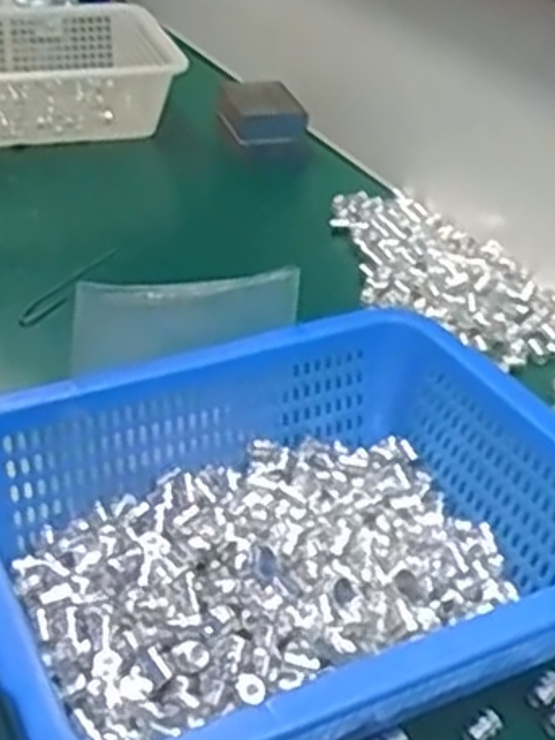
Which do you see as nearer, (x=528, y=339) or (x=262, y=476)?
(x=262, y=476)

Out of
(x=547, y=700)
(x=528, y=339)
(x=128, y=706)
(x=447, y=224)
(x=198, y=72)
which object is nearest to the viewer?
(x=128, y=706)

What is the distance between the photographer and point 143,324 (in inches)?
21.75

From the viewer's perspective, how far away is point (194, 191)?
100.9cm

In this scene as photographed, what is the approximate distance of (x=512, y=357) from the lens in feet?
2.480

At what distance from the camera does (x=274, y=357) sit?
22.72 inches

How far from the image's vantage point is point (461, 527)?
1.868 feet

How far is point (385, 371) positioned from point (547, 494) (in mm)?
117

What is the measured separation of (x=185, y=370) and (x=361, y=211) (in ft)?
1.397

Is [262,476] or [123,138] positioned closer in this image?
[262,476]

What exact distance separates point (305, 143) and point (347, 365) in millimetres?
474

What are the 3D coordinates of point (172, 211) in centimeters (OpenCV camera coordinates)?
(-10.5, -15.8, 100.7)

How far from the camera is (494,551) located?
1.830ft

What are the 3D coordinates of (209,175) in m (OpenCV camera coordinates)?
(-0.068, -0.193, 1.009)

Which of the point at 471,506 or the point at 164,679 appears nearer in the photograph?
the point at 164,679

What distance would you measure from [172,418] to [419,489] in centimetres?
14.7

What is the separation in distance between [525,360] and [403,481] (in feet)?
0.680

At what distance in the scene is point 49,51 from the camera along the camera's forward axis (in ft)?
3.823

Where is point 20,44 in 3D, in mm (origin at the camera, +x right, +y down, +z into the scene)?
(-296, -374, 1146)

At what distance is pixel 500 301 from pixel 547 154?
0.149 metres

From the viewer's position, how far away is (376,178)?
1.004m

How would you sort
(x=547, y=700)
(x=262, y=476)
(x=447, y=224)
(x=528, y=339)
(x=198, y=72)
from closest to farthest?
(x=547, y=700) < (x=262, y=476) < (x=528, y=339) < (x=447, y=224) < (x=198, y=72)

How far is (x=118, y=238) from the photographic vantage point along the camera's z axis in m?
1.009
